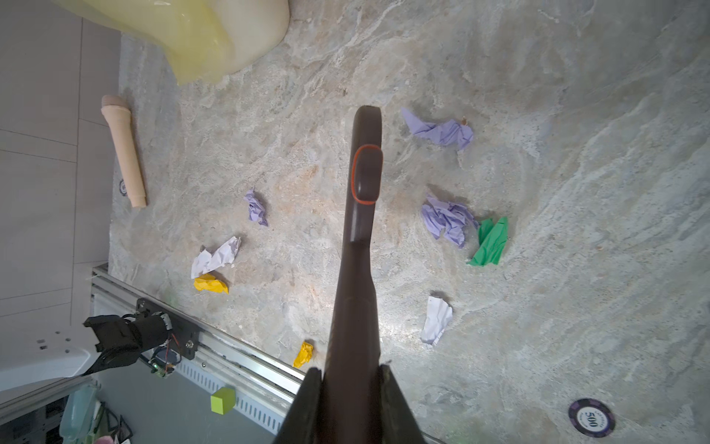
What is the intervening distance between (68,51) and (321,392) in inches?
35.85

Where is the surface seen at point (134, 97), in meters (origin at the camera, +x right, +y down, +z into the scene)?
(-0.476, -0.306, 0.570)

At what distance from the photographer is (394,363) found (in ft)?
1.211

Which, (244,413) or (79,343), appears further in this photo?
(244,413)

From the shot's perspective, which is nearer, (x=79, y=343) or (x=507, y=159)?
(x=507, y=159)

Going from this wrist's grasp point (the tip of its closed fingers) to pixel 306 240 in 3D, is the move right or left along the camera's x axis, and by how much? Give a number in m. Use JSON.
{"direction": "left", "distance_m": 0.059}

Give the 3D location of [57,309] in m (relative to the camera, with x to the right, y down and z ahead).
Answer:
(-0.737, 0.164, 0.644)

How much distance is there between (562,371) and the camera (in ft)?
0.956

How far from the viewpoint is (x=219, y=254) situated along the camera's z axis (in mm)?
470

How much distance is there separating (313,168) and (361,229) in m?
0.292

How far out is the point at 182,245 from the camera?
1.750 feet

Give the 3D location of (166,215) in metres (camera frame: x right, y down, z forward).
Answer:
(-0.385, -0.051, 0.548)

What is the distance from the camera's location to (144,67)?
55.1 cm

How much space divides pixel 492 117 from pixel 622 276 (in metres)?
0.215

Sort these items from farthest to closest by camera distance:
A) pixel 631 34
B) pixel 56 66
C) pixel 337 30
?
pixel 56 66, pixel 337 30, pixel 631 34

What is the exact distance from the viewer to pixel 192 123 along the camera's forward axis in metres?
0.503

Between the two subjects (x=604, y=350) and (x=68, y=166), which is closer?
(x=604, y=350)

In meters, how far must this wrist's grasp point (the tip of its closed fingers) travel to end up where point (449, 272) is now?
0.280

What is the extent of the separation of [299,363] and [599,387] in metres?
0.388

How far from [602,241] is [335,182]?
330 millimetres

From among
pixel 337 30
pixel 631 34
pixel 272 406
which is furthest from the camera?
pixel 272 406

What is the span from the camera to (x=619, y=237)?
0.267 metres

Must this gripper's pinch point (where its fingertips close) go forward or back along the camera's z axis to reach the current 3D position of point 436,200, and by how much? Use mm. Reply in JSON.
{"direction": "forward", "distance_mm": 215}

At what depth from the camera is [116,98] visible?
0.564m

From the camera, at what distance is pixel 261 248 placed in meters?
0.452

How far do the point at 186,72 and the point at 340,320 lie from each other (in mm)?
474

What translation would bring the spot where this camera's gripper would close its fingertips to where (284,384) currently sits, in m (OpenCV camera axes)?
(-0.102, 0.191, 0.352)
